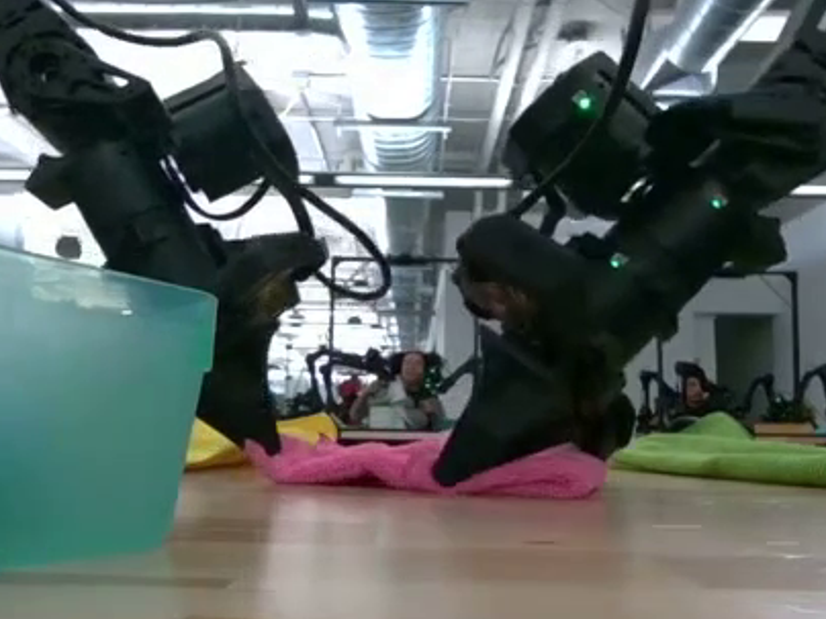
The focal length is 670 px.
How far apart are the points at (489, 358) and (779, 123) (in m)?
0.182
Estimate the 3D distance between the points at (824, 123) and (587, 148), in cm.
11.4
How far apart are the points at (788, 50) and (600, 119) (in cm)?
10.6
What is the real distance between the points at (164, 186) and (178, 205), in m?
0.013
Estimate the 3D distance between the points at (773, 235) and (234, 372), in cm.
30.0
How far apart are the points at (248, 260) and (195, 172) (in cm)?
10.1
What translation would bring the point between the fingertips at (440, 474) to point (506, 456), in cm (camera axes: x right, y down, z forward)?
3.3, -1.0, -0.3
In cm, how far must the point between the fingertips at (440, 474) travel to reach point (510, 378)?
6.1
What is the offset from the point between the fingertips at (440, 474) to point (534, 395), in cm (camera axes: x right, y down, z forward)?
4.4, -4.2, -2.2
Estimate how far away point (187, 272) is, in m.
0.378
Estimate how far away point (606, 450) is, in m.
0.389
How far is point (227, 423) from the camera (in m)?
0.384
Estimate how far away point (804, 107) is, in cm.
32.4
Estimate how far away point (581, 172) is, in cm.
34.6
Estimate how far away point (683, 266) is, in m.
0.331
